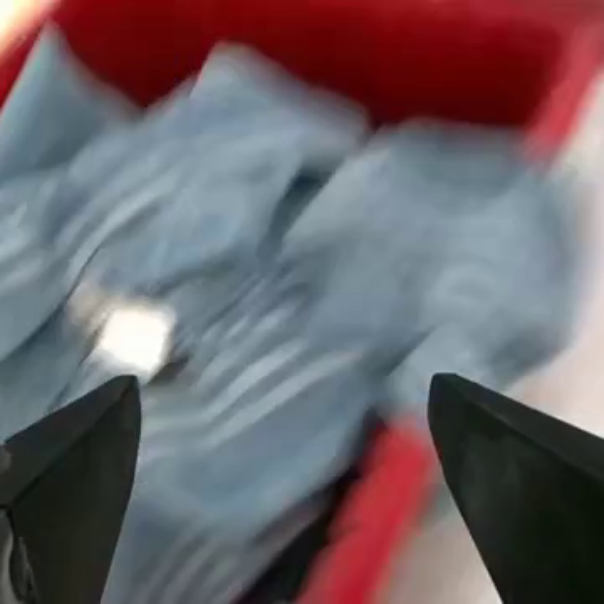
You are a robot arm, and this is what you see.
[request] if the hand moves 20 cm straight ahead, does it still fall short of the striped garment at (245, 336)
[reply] No
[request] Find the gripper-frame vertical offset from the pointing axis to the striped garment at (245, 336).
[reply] 5.5 cm down
